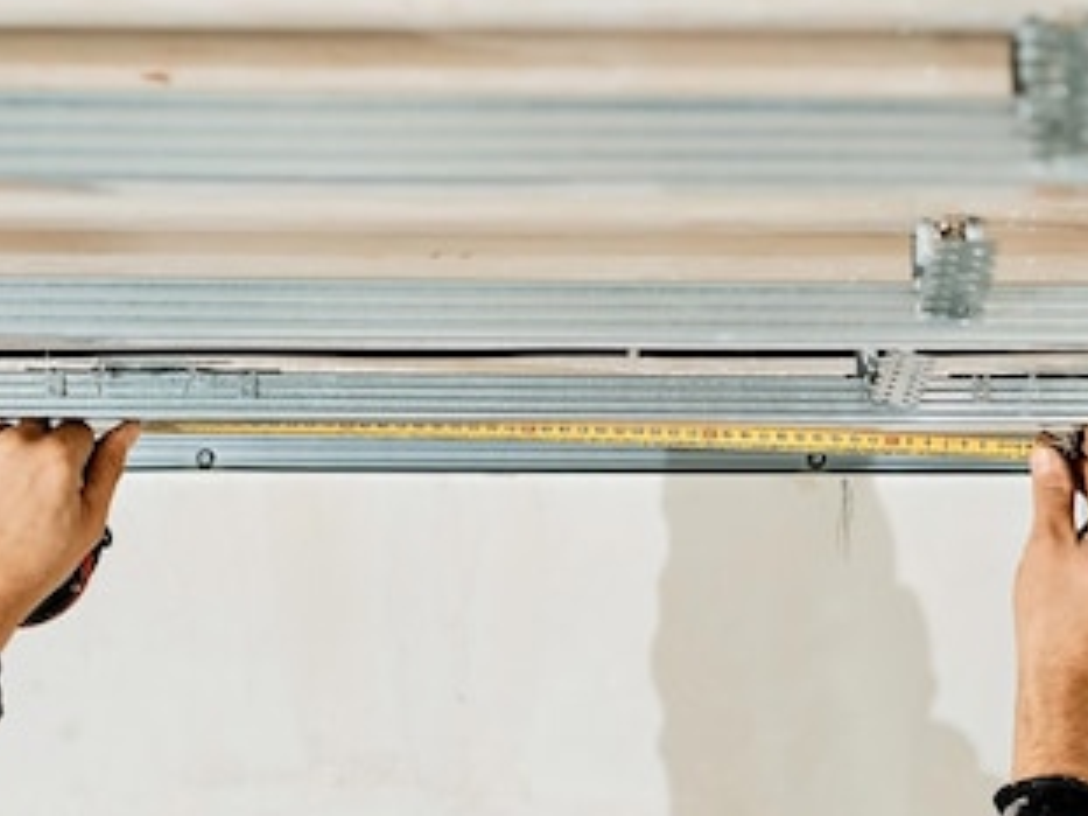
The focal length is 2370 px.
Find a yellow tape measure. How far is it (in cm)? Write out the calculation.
Pixel: (648, 439)
Edge pixels: (145, 425), (1033, 446)
Apparent size = sqrt((1033 - 145)**2 + (446 - 425)**2) = 888 px
Real size ~ 53.6 cm
Distance = focal length * real size / apparent size = 2370 * 53.6 / 888 = 143.1 cm
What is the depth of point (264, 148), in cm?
85.1
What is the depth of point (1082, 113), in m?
0.821
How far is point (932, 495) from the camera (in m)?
1.482
